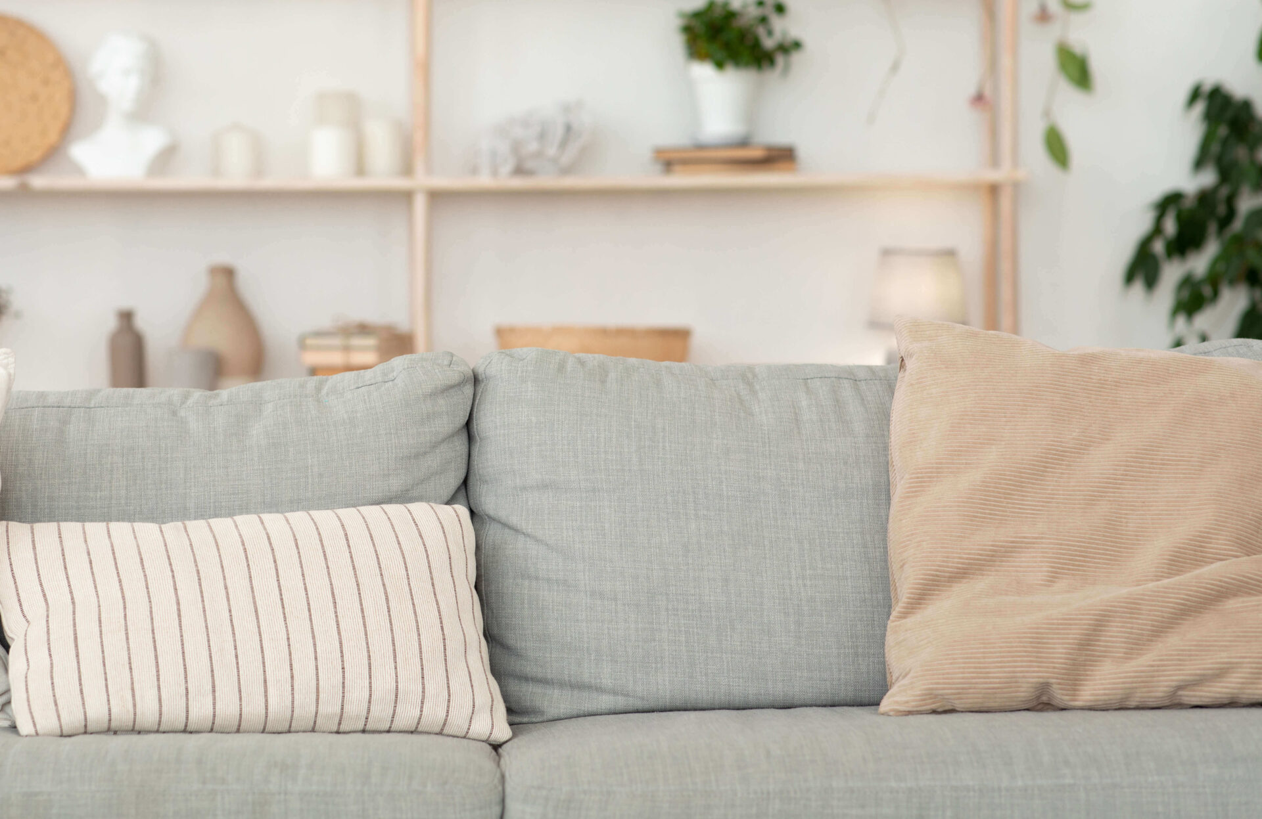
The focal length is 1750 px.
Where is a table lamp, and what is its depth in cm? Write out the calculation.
Pixel: (916, 288)
Opposite edges: (868, 313), (959, 272)
Size in pixels = √((959 − 868)² + (313 − 272)²) = 100 px
Physical size ≈ 17.2 cm
Distance = focal length × physical size ÷ size in pixels = 1750 × 17.2 ÷ 100 = 301.0 cm
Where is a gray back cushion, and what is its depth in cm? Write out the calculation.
Pixel: (680, 531)
Opposite edges: (472, 509), (885, 554)
Size in pixels = √((885 − 472)² + (554 − 509)²) = 415 px
Physical size ≈ 46.6 cm
Distance = focal length × physical size ÷ size in pixels = 1750 × 46.6 ÷ 415 = 196.5 cm
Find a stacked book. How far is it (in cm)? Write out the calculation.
Pixel: (728, 159)
Opposite edges: (654, 158), (796, 159)
Size in pixels = √((796 − 654)² + (159 − 158)²) = 142 px
Physical size ≈ 24.7 cm
Distance = focal length × physical size ÷ size in pixels = 1750 × 24.7 ÷ 142 = 304.4 cm
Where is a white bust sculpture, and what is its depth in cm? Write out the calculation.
Pixel: (123, 101)
Opposite edges: (117, 177), (127, 31)
Size in pixels = √((127 − 117)² + (177 − 31)²) = 146 px
Physical size ≈ 25.5 cm
Distance = focal length × physical size ÷ size in pixels = 1750 × 25.5 ÷ 146 = 305.7 cm
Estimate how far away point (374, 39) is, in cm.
315.1
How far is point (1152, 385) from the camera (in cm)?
195.9
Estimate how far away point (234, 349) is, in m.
3.040
